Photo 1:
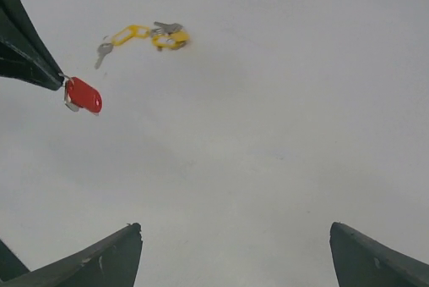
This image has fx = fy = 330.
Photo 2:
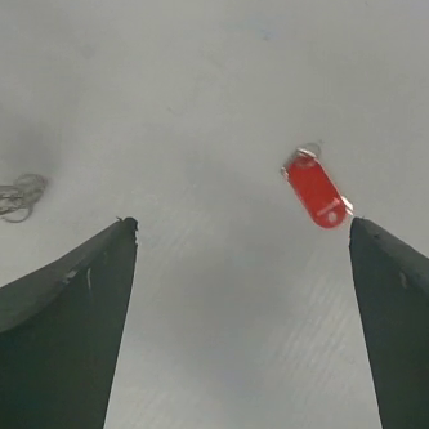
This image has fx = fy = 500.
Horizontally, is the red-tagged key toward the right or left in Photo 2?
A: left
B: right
B
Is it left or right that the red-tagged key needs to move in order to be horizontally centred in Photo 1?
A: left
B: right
B
